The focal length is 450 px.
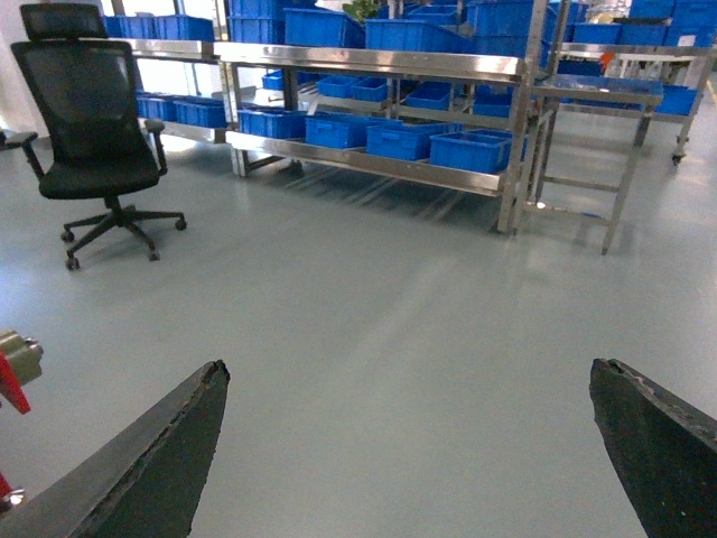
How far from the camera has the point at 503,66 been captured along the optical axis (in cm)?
200.3

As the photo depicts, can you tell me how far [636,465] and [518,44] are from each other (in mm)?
2714

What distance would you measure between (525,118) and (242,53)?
5.471 feet

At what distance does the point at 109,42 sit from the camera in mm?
2126

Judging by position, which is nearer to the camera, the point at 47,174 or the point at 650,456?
the point at 650,456

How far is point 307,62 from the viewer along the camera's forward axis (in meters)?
2.451

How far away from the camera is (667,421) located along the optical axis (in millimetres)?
79

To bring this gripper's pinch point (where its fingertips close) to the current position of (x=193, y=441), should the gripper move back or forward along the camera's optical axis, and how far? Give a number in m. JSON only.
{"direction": "back", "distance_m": 0.020}

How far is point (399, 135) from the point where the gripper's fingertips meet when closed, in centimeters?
252.9

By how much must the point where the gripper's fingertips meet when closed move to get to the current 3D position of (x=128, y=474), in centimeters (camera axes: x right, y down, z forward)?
(-4.4, 0.6, -3.6)

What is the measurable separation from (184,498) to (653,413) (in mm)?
86

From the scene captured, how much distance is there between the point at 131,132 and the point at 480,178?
178.0 cm

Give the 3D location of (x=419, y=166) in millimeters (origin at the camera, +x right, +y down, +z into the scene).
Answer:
(290, -608, 2432)

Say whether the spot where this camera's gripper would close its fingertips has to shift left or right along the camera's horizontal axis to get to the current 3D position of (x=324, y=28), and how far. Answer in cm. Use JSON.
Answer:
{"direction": "left", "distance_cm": 22.6}

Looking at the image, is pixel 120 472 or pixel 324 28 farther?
pixel 324 28

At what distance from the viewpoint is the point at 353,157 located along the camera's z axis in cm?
262.0

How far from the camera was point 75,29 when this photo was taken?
80.62 inches

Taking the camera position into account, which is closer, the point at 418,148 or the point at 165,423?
the point at 165,423

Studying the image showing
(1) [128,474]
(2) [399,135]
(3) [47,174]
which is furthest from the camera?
(2) [399,135]

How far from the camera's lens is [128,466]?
0.219 feet

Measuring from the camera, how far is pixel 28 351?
0.525 m

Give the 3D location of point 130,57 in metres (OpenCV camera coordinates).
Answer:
(-1.141, -1.074, 2.170)

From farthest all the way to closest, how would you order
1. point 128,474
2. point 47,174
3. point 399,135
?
point 399,135 → point 47,174 → point 128,474

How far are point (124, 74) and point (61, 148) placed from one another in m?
0.471

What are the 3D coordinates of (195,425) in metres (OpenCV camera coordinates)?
(-0.031, 0.027, 0.082)

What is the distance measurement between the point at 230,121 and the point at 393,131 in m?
1.227

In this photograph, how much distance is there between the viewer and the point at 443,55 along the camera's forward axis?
210.7 centimetres
